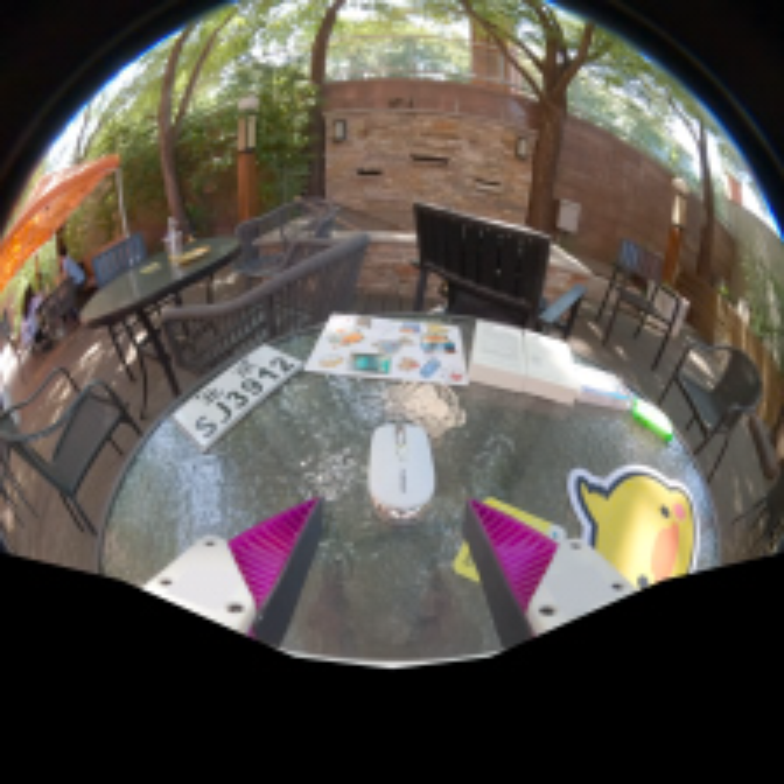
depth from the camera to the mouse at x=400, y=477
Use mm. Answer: Estimated at 249 millimeters.
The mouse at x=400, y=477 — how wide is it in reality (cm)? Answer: Somewhere near 5.4 centimeters.
